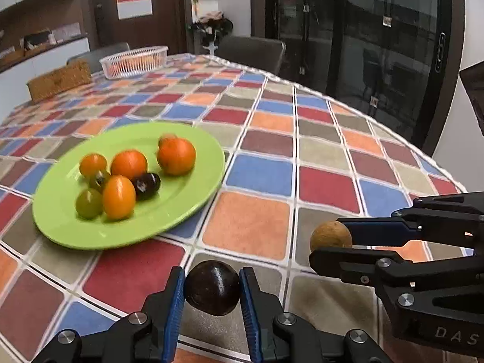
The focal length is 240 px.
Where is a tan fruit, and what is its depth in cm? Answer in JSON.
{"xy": [332, 233], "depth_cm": 13.5}
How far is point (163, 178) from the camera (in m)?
0.245
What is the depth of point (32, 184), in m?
0.268
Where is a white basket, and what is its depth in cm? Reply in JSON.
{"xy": [135, 62], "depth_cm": 67.8}
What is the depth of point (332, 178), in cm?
24.7
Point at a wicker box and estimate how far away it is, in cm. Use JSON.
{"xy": [56, 81], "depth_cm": 64.5}
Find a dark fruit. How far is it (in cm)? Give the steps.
Position in the image: (213, 285)
Opposite edges: (204, 312), (221, 262)
Size in pixels = √((221 − 204)² + (312 − 262)²) = 53 px
Actual size ≈ 2.6 cm
Distance = focal length × actual size / size in pixels = 240 × 2.6 / 53 = 11.8 cm
